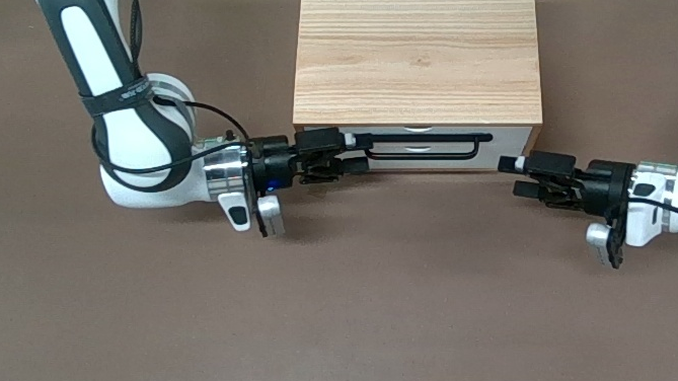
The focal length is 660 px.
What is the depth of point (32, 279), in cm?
106.2
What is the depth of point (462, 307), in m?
1.047
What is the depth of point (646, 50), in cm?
119.5
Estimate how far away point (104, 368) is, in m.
1.016
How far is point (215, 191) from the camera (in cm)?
87.9
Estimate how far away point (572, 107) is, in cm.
115.6
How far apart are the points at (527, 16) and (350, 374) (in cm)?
60.1
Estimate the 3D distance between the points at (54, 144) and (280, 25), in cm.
44.2
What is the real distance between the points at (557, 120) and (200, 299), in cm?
66.5
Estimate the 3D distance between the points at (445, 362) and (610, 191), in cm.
38.3
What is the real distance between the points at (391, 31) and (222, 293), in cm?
49.1
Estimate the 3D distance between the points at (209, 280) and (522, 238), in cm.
51.1
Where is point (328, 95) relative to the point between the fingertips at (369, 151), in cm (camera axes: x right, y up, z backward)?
-5.5, 7.8, 2.1
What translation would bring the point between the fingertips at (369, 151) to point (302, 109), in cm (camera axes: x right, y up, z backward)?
-9.1, 5.7, 2.7
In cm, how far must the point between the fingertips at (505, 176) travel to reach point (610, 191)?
15.3
